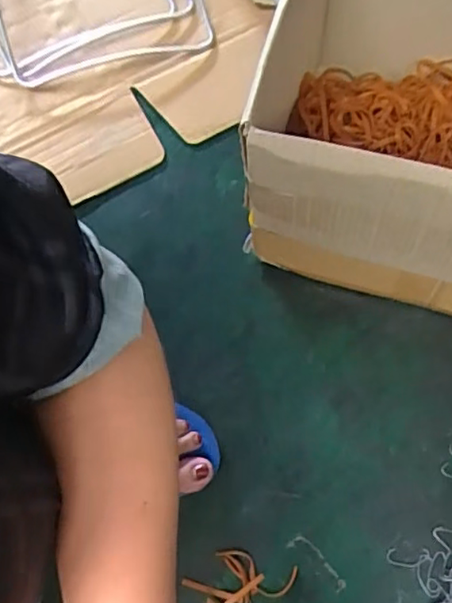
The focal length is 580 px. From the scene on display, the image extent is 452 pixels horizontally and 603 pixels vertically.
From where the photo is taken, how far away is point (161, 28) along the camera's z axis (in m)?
0.765

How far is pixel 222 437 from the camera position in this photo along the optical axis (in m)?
0.555

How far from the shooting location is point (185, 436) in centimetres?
52.2

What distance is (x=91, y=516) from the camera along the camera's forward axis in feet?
0.864

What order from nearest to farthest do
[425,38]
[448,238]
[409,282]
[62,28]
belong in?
[448,238] → [409,282] → [425,38] → [62,28]

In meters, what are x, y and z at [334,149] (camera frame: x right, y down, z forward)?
(0.080, -0.106, 0.443)

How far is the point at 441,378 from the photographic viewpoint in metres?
0.570

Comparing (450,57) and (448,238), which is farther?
(450,57)

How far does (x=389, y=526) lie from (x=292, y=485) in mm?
99

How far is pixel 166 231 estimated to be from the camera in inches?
25.85

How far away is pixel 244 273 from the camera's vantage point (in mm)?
629

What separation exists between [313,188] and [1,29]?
1.617 ft

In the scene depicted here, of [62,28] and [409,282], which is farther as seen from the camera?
[62,28]

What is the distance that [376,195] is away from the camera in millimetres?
457

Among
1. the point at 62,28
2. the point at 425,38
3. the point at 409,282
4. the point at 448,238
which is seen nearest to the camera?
the point at 448,238

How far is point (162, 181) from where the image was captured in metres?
0.691

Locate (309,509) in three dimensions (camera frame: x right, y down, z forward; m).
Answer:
(0.080, 0.198, 0.522)

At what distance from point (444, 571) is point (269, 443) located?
0.655 ft

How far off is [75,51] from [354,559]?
63.8 cm

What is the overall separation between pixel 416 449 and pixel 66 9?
66.4cm

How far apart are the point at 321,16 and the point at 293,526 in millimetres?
503

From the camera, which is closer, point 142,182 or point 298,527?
point 298,527

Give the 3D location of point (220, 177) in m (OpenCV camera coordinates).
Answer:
(-0.003, -0.130, 0.679)
